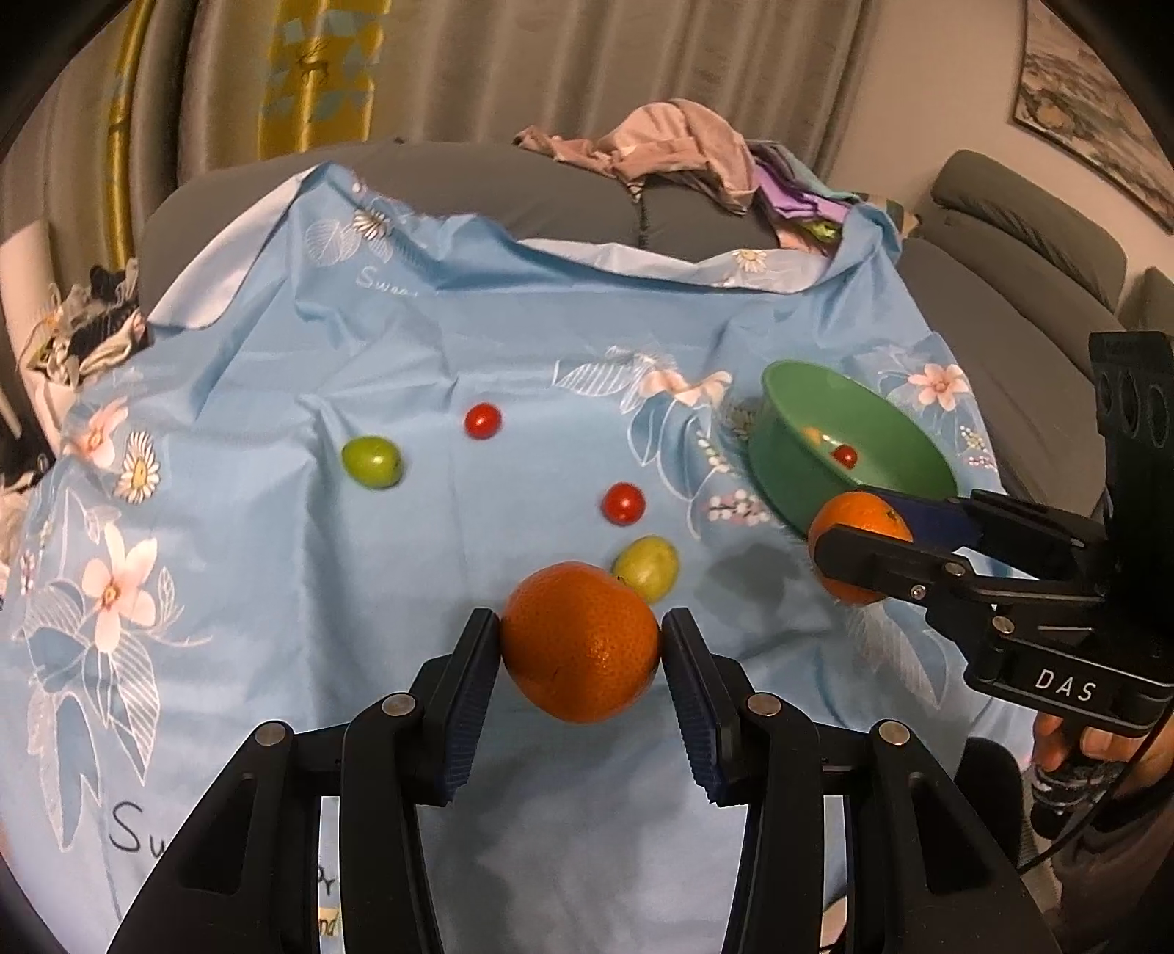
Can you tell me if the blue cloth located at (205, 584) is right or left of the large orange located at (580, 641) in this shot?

left

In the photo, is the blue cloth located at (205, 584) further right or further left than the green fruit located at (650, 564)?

left

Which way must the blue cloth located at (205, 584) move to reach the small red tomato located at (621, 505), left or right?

right

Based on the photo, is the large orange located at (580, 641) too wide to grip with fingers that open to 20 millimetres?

yes

